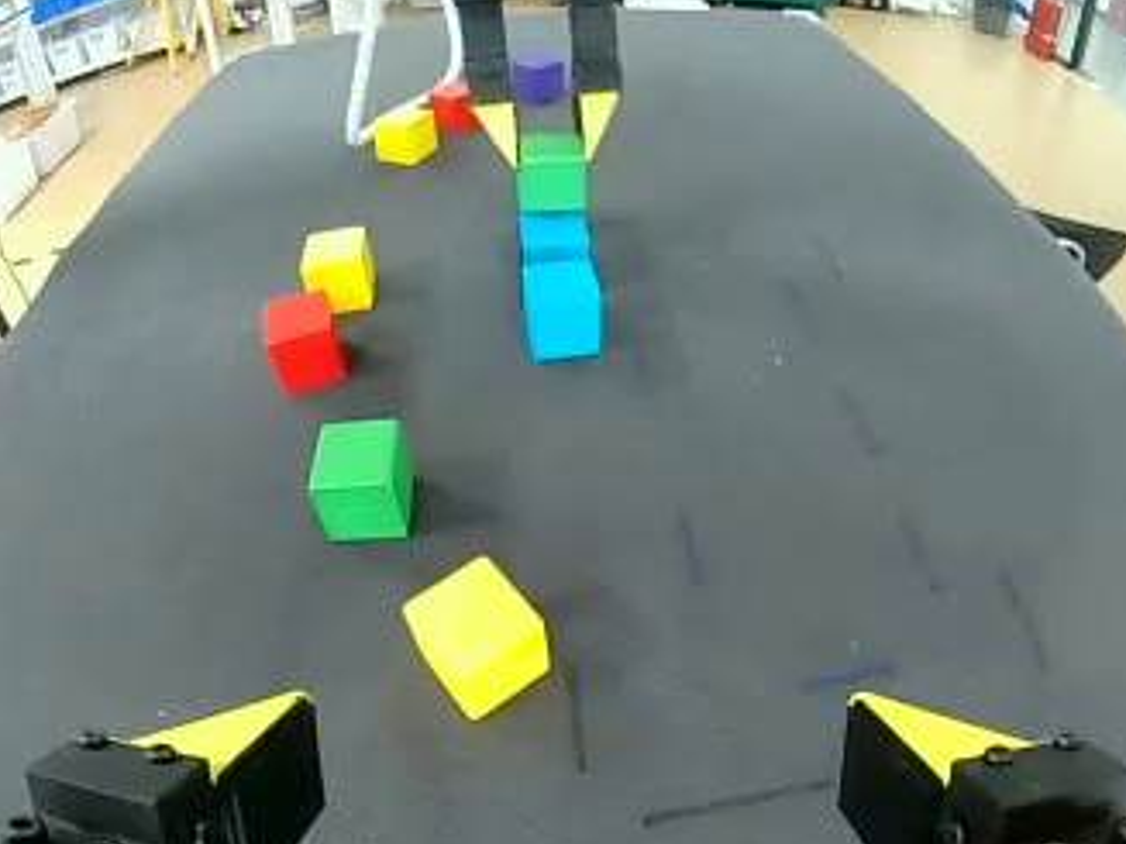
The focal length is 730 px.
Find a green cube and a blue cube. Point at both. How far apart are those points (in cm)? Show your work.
Green cube: at (359, 466), depth ≈ 23.2 cm
Blue cube: at (559, 287), depth ≈ 30.0 cm
Offset across the image ≈ 9.6 cm
Depth offset = 30.0 − 23.2 = 6.8 cm
Distance = √(offset across the image² + depth offset²) = √(9.6² + 6.8²) = 11.8 cm
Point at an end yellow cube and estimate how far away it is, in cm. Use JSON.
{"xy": [404, 139], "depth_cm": 43.4}
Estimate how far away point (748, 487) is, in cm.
26.6
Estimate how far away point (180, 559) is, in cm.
24.1
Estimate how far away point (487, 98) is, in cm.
30.7
